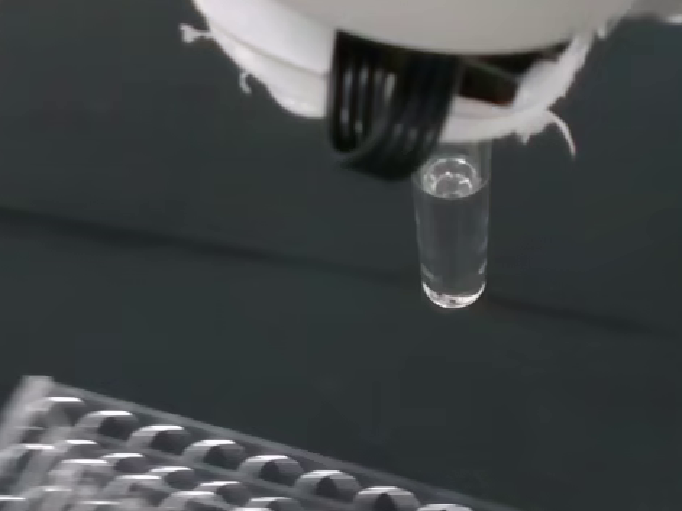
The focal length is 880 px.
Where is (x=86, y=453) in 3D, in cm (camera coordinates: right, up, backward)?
(-12.2, -9.5, -41.9)

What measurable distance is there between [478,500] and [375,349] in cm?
10.2

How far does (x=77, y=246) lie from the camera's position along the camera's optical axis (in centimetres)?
53.3

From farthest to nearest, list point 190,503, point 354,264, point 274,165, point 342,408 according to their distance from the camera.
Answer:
1. point 274,165
2. point 354,264
3. point 342,408
4. point 190,503

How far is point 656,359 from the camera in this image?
0.491 meters

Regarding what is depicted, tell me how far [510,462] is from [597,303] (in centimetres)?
12.4

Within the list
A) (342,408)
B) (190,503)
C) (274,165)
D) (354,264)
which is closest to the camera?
(190,503)

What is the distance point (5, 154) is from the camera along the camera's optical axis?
588 mm

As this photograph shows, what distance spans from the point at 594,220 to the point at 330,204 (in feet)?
0.546

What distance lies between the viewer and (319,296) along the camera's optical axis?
0.514 meters

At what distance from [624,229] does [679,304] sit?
0.064m

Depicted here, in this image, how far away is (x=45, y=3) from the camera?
2.359 ft

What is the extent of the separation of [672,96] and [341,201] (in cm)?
27.1

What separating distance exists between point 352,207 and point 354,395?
14.6 centimetres

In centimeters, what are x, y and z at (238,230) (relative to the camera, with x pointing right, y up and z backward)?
(-6.4, 1.5, -54.9)

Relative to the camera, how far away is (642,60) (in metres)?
0.696

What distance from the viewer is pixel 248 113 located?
631mm

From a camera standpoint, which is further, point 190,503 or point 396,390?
point 396,390

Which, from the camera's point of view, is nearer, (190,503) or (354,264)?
(190,503)

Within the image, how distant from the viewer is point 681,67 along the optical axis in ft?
2.261

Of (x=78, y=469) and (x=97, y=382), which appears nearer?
(x=78, y=469)

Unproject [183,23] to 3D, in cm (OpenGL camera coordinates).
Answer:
(-12.5, 18.4, -70.1)

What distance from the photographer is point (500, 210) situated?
1.870ft
